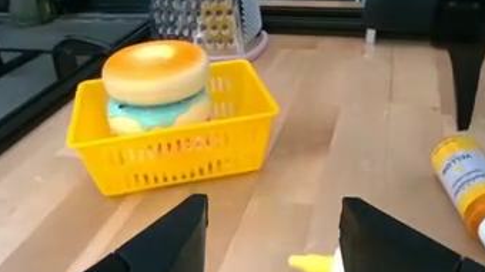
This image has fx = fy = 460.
Was the camera aimed too far right to have the donut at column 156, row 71 centred? yes
If the donut were pushed a little toward the left edge of the frame, would it get farther from the centre? yes
